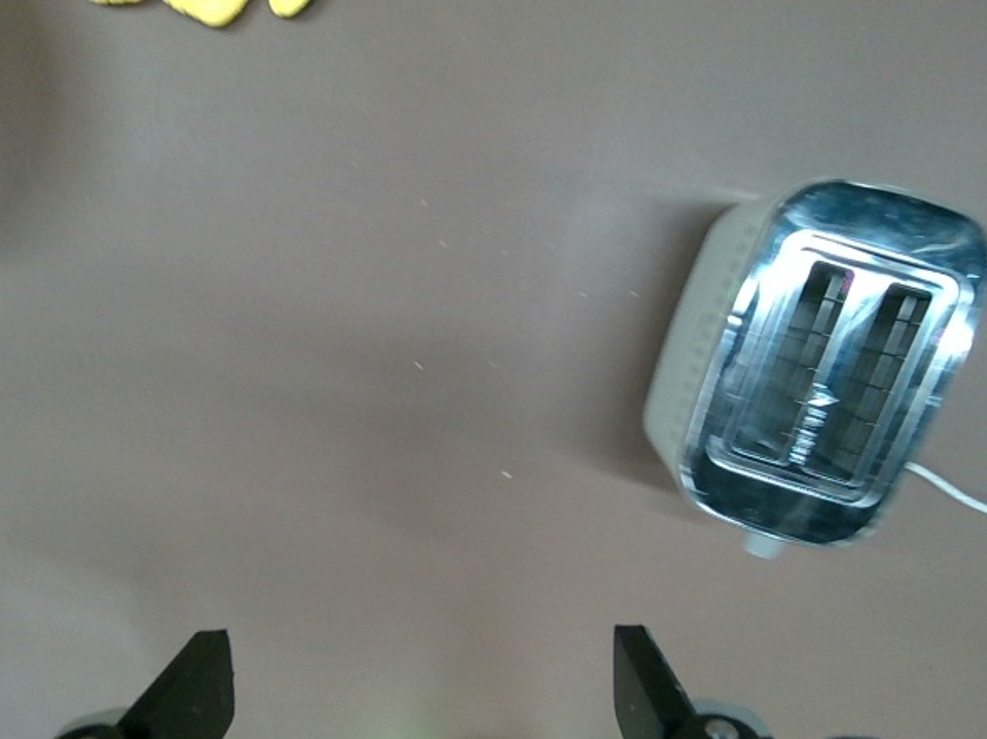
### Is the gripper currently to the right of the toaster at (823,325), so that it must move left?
no

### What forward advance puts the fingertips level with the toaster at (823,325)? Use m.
I'd say 0.286 metres.

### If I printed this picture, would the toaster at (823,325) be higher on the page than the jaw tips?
Yes.

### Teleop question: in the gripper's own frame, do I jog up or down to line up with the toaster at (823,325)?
The gripper should go up.

